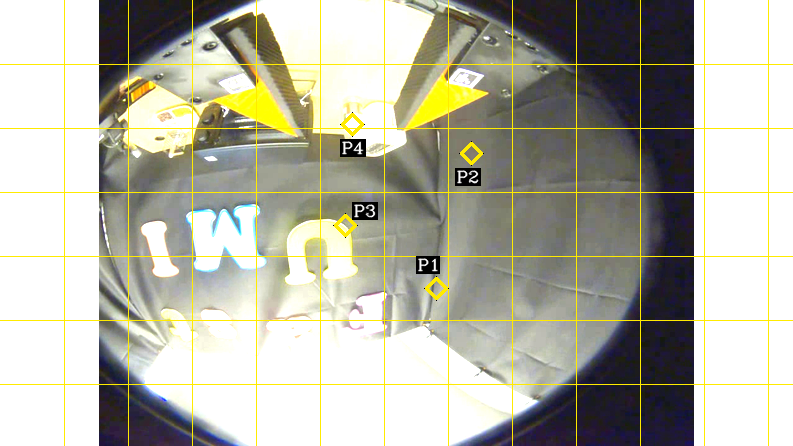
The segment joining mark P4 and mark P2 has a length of 0.583 metres.
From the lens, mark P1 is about 1.231 metres away.
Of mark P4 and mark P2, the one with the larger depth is mark P2.
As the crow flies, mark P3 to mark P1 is 0.769 metres.
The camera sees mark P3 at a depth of 0.897 metres.
